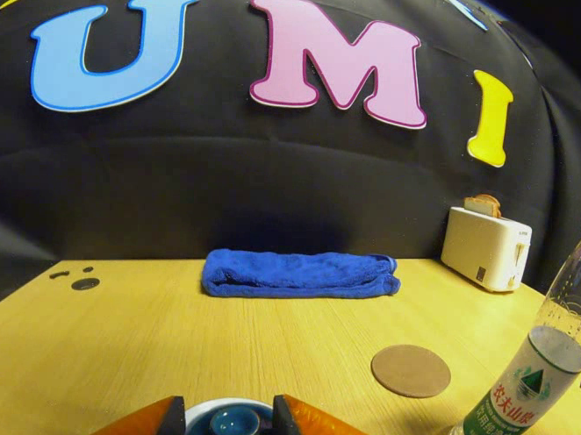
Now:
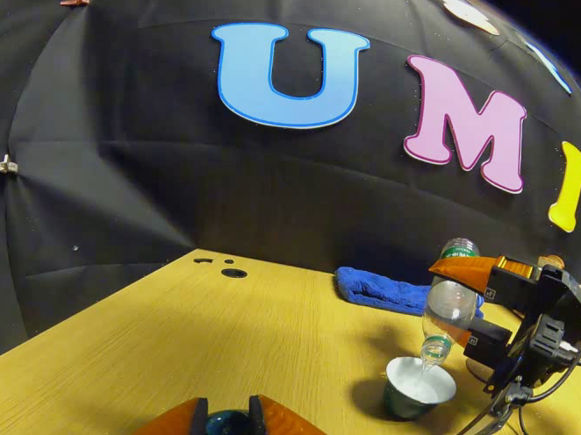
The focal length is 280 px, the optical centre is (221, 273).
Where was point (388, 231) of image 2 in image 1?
[255, 201]
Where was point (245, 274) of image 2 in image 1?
[98, 282]
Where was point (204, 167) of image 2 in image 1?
[36, 173]
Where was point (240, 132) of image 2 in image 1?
[62, 127]
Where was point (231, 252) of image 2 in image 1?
[95, 257]
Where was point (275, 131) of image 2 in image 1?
[94, 116]
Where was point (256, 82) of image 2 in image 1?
[68, 68]
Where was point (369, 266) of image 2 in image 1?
[250, 244]
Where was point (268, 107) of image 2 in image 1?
[80, 91]
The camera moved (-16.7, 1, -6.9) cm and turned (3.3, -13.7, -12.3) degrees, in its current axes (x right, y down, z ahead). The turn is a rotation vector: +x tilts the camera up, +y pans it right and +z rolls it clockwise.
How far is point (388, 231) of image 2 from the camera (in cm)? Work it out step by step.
In image 1: (255, 201)
Lens distortion: too large to triangulate
Estimated depth: about 55.5 cm
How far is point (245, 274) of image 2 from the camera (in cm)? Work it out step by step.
In image 1: (98, 282)
Lens distortion: too large to triangulate
Estimated depth: about 62.8 cm
